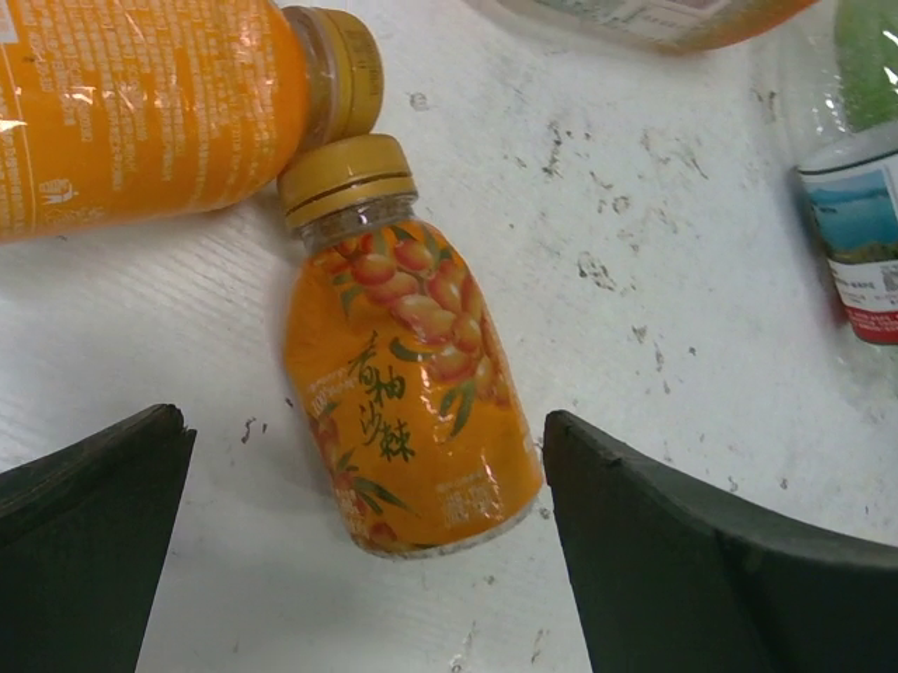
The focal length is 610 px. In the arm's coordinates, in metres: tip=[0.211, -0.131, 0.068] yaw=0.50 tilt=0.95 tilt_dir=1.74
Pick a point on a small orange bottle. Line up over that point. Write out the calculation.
Small orange bottle: at (409, 407)
Going straight down, the gripper lands at: (330, 403)
Offset right in the picture ≈ 0.015 m
Offset up in the picture ≈ 0.000 m
Picture right, in the arm's axes = (cos(yaw), sin(yaw)) = (cos(0.50), sin(0.50)) = (0.878, 0.479)
Picture up, in the arm's axes = (-sin(yaw), cos(yaw)) = (-0.479, 0.878)
Move = offset right × picture right + offset up × picture up = 0.015 × (0.878, 0.479) + 0.000 × (-0.479, 0.878) = (0.013, 0.007) m
Target = tip + move = (0.211, -0.131) + (0.013, 0.007) = (0.224, -0.124) m
Length of the move = √(0.013² + 0.007²) = 0.015 m
Lined up to begin with (within 0.02 m)? 0.015 < 0.02, so yes
